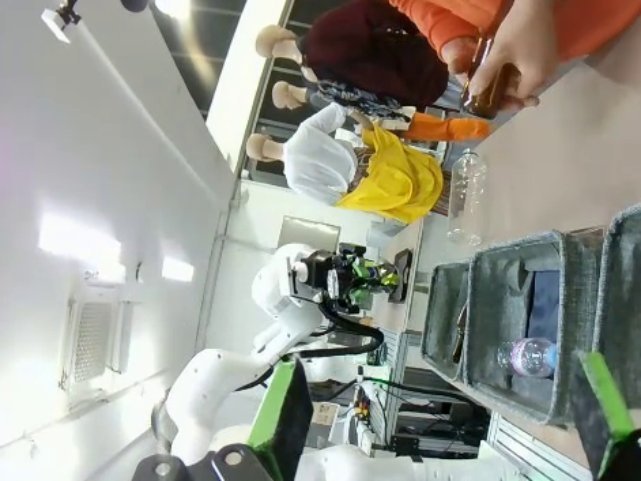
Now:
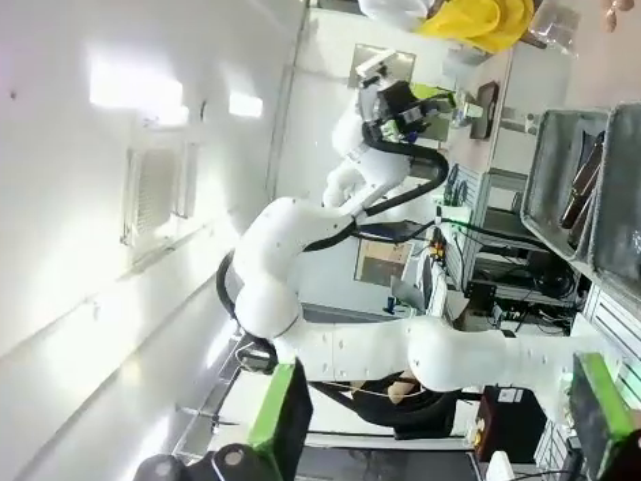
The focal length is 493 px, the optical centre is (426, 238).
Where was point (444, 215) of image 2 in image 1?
[365, 374]
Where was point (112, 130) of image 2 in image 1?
[56, 277]
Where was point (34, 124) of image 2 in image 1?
out of view
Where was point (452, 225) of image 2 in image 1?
[373, 383]
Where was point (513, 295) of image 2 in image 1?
[436, 446]
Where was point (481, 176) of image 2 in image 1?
[398, 336]
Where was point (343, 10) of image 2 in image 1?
[272, 183]
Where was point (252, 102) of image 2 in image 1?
[184, 268]
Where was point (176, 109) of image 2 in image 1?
[114, 266]
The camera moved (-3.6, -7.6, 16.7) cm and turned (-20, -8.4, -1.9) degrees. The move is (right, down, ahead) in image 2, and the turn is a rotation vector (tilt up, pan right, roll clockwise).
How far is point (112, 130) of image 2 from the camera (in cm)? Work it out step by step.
Match in image 1: (56, 277)
Lens distortion: too large to triangulate
Estimated depth ≈ 210.4 cm
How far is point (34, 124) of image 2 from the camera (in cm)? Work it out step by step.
Match in image 1: out of view, so can't triangulate
Estimated depth ≈ 149.6 cm
